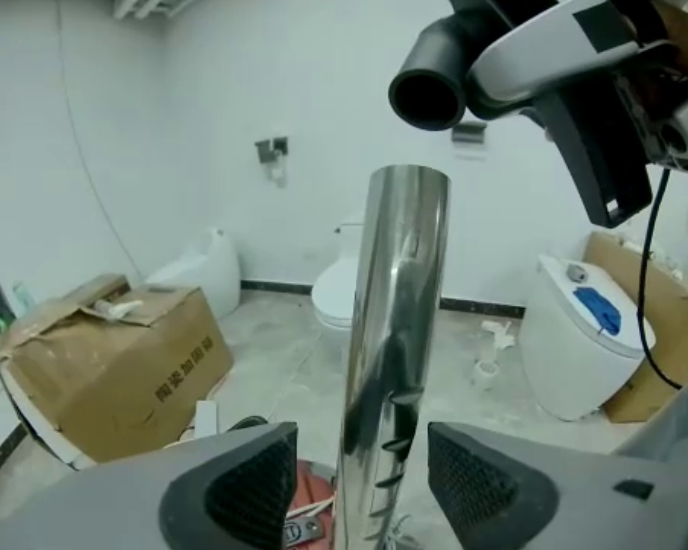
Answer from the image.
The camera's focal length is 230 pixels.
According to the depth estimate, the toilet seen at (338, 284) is 88.3 cm from the camera.
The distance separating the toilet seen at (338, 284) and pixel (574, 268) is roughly 100.3 cm.
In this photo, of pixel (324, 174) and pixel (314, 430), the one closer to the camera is pixel (314, 430).
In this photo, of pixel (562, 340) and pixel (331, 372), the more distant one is pixel (331, 372).
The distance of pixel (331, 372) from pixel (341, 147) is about 124.4 cm.
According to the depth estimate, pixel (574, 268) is 70.5 cm from the camera.
